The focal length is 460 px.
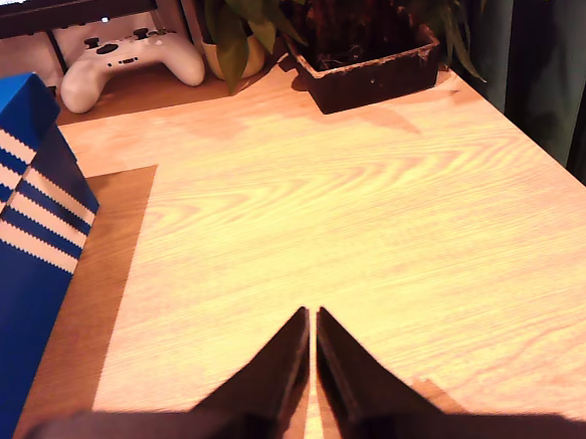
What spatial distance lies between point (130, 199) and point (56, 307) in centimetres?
11.5

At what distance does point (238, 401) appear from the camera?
0.267 ft

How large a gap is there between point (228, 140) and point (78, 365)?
238 millimetres

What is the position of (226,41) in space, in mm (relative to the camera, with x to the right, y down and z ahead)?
(-67, -180, 467)

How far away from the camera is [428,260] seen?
282 millimetres

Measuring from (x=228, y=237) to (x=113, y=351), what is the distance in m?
0.105

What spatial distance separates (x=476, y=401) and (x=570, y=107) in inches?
21.72

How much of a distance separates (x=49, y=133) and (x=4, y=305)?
0.132m

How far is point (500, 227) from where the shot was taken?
294 millimetres

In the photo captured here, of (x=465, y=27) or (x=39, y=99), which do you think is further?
(x=465, y=27)

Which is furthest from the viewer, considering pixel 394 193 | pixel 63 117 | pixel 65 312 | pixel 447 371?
pixel 63 117

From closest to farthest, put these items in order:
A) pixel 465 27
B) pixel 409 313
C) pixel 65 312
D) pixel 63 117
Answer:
pixel 409 313, pixel 65 312, pixel 465 27, pixel 63 117

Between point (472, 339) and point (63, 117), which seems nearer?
point (472, 339)

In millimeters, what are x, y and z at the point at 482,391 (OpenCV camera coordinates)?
(90, 82, 216)

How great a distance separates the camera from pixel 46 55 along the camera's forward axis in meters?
0.559

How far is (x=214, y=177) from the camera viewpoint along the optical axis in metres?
0.389

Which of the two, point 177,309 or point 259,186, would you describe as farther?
point 259,186

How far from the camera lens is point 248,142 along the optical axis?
1.389ft

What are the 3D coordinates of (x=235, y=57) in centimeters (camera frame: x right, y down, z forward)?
(-6.0, -16.9, 48.0)

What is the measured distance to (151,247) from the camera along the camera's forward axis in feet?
1.094

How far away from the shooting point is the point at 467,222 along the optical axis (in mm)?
302

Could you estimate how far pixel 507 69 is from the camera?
56.9cm

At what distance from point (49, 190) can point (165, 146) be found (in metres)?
0.143
